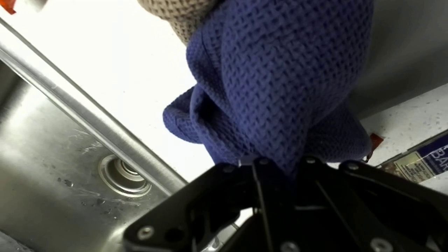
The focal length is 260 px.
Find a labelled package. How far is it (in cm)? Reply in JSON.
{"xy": [420, 161], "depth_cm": 25.5}
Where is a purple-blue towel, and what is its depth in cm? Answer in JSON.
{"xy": [280, 77], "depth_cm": 12.3}
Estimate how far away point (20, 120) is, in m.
0.494
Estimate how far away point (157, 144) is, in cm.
31.4
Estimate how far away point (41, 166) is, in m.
0.553
